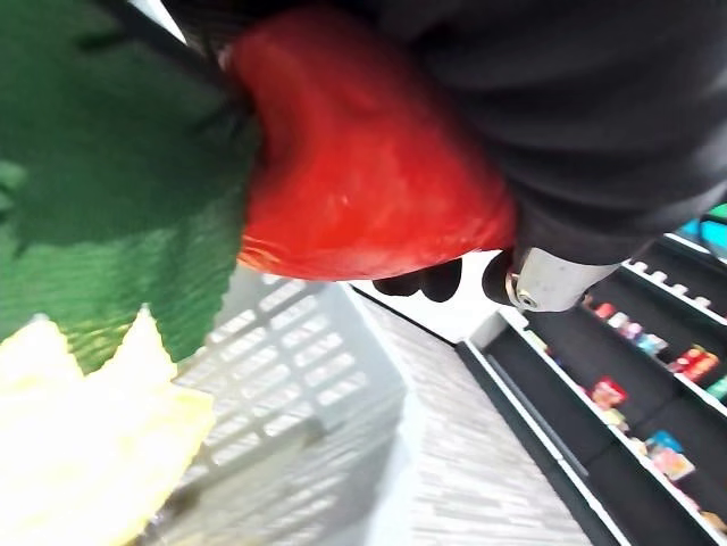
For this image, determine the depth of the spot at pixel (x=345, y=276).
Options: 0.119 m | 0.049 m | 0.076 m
0.076 m
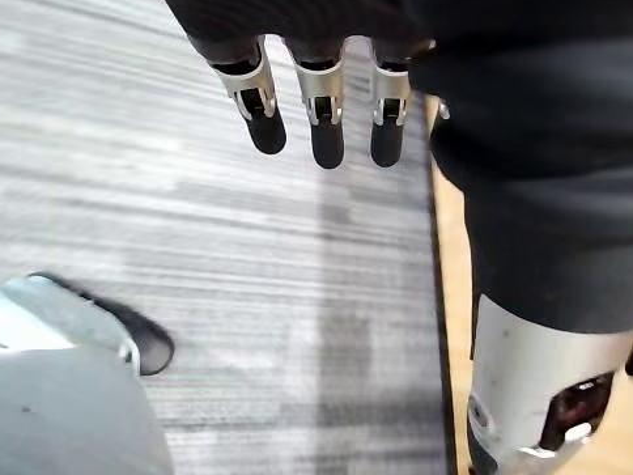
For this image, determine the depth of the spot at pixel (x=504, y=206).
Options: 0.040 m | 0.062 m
0.062 m
